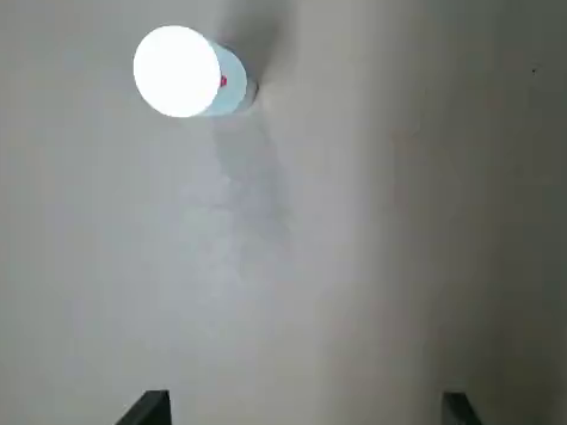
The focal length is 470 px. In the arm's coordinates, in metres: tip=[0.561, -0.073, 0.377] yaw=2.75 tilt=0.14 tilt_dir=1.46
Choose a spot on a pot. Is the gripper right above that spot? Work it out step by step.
Pot: pixel (183, 73)
Where the gripper would land: (318, 206)
Error right in the picture ≈ -0.089 m
Error up in the picture ≈ 0.124 m
Picture right, in the arm's axes = (cos(yaw), sin(yaw)) = (cos(2.75), sin(2.75)) = (-0.924, 0.382)
Picture up, in the arm's axes = (-sin(yaw), cos(yaw)) = (-0.382, -0.924)
Move = error right * picture right + error up * picture up = -0.089 * (-0.924, 0.382) + 0.124 * (-0.382, -0.924) = (0.035, -0.149) m
New position = tip + move = (0.561, -0.073) + (0.035, -0.149) = (0.596, -0.222) m
Distance to move = sqrt(0.035^2 + (-0.149)^2) = 0.153 m
Lined up (within 0.02 m)? 0.153 >= 0.02, so no
